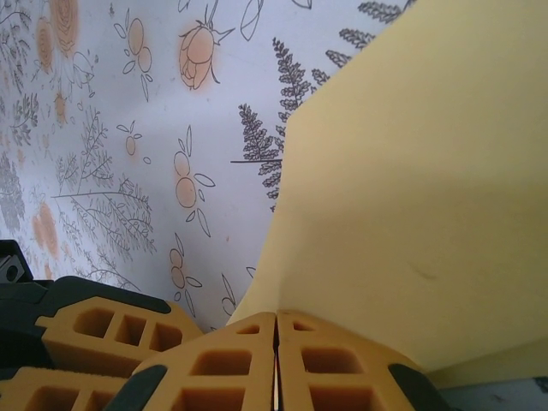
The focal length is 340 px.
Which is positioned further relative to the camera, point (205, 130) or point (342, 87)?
point (205, 130)

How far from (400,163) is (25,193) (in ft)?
1.15

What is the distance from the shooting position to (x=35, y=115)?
0.24 m

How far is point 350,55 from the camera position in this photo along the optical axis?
0.07m

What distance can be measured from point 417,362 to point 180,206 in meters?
0.09

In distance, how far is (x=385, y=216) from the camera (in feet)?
0.21

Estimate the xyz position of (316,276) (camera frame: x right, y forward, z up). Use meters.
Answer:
(0.010, 0.080, -0.017)

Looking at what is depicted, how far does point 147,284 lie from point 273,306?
0.09m

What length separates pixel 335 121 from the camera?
6.9cm

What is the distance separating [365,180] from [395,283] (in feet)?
0.07

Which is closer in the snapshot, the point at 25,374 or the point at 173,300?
the point at 25,374

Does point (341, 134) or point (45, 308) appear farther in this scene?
point (45, 308)

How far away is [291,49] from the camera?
0.253ft

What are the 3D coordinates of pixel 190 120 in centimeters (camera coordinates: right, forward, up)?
(-2.7, 10.9, 2.7)

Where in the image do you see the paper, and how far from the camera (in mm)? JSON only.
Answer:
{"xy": [411, 188], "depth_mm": 59}

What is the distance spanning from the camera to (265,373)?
0.06 metres

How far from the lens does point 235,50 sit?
0.294 ft

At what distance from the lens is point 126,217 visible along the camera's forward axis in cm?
15.8
